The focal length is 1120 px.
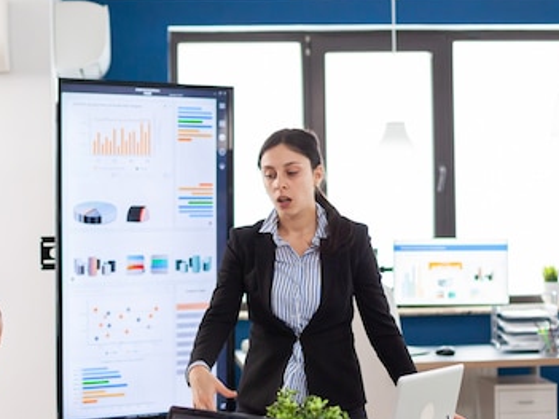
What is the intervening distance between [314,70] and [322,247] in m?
3.94

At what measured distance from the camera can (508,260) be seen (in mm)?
6901

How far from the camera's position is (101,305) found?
3.95 metres

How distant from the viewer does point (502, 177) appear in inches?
281

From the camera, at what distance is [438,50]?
7086 mm

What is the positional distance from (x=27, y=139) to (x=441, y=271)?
2838mm

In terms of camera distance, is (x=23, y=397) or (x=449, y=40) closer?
(x=23, y=397)

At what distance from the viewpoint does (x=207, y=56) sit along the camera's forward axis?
23.1 feet

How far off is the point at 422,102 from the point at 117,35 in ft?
6.37

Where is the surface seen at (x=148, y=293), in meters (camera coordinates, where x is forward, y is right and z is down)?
(4.01, -0.47, 0.30)

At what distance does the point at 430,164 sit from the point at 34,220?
309 cm

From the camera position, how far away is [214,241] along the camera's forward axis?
13.4 ft

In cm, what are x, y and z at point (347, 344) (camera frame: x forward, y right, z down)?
(321, 20, 39)

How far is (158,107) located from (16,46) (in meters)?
1.08

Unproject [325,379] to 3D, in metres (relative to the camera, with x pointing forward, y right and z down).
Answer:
(3.15, 0.13, 0.48)

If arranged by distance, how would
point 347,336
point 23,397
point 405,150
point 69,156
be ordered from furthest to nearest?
point 405,150 > point 23,397 > point 69,156 > point 347,336

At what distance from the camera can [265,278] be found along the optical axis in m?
3.23

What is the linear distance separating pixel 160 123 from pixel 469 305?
3251mm

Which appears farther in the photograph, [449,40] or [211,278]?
[449,40]

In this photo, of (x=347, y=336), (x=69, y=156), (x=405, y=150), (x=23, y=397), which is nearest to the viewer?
(x=347, y=336)

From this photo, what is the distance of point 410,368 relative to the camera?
322 cm

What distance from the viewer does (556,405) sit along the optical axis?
248 inches
